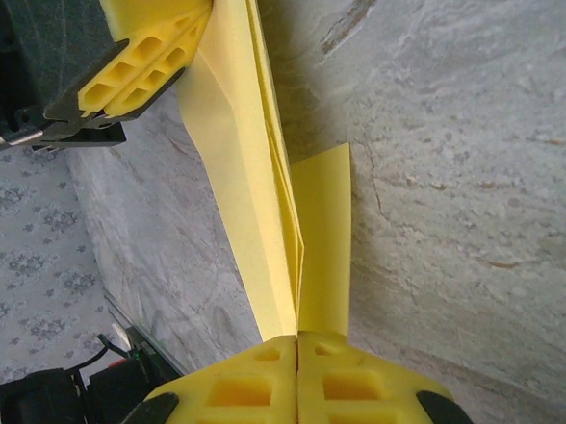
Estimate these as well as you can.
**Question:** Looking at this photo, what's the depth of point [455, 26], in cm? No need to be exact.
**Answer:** 7 cm

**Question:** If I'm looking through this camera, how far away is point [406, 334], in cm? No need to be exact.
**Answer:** 10 cm

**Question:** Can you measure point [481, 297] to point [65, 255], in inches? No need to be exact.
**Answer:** 28 in

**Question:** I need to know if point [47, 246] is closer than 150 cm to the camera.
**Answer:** yes

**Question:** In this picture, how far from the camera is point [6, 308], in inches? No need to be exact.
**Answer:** 24 in

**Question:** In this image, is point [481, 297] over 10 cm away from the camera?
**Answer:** no

